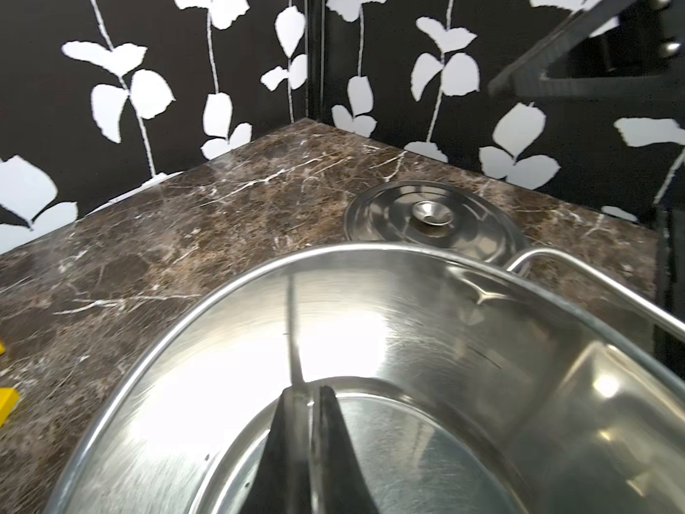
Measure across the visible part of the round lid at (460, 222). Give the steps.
Real size ≈ 26.0 cm
Edges: (350, 203), (522, 233)
Apparent size = √((522 − 350)² + (233 − 203)²) = 175 px
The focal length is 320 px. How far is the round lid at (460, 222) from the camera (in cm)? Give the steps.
Distance from the camera = focal length × real size ÷ apparent size = 320 × 26.0 ÷ 175 = 47.5 cm
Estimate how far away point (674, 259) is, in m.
0.430
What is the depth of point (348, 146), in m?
0.727
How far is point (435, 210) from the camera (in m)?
0.488
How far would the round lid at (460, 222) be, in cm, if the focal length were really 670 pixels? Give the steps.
Distance from the camera = focal length × real size ÷ apparent size = 670 × 26.0 ÷ 175 = 99.5 cm
